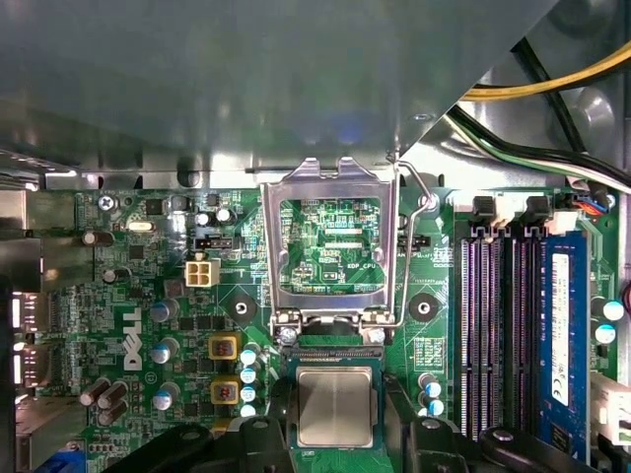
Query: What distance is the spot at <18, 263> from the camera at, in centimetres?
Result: 13.3 centimetres
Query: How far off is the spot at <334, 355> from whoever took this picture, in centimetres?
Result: 15.7 centimetres
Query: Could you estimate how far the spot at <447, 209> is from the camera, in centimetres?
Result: 16.1 centimetres
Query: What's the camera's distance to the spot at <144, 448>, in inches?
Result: 3.6 inches
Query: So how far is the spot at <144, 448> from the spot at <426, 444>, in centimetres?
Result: 6.8 centimetres
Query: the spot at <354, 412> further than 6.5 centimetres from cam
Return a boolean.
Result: True
